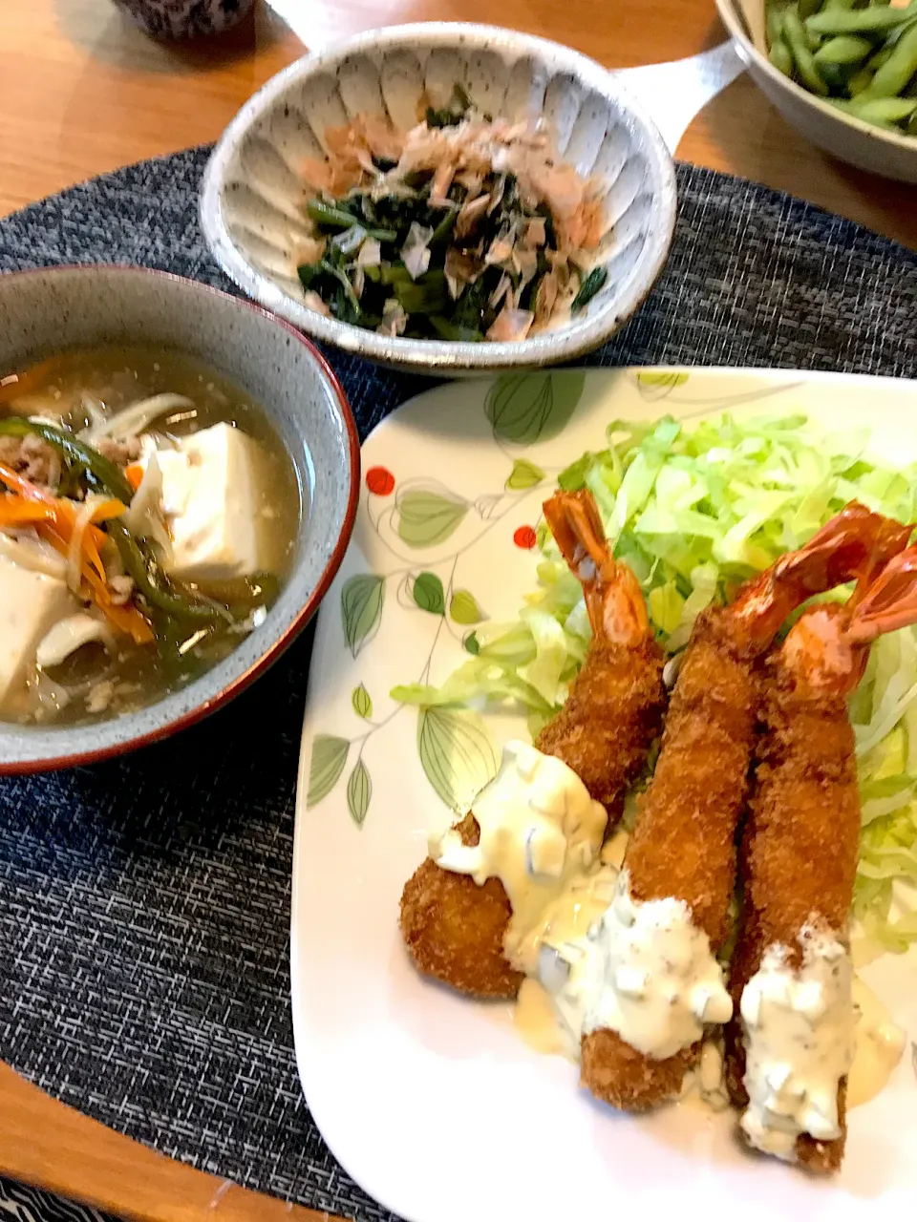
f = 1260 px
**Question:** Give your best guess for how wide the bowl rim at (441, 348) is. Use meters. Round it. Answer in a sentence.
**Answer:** The real-world width of the bowl rim at (441, 348) is close to 0.13 meters.

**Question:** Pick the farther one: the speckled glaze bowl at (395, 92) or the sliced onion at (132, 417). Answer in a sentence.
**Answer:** Looking at the speckled glaze bowl at (395, 92) and the sliced onion at (132, 417), the one further back is the speckled glaze bowl.

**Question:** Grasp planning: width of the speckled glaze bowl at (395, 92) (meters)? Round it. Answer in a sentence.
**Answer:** In reality, the speckled glaze bowl at (395, 92) is 0.14 meters wide.

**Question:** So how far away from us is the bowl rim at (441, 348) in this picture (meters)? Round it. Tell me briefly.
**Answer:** The bowl rim at (441, 348) sits 0.34 meters from the camera.

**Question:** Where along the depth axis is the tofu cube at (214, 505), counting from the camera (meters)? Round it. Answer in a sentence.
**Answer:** The tofu cube at (214, 505) appears at a camera distance of 0.33 meters.

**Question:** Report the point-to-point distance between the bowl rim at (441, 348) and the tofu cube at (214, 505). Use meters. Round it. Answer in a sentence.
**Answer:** From the bowl rim at (441, 348) to the tofu cube at (214, 505) it is 0.08 meters.

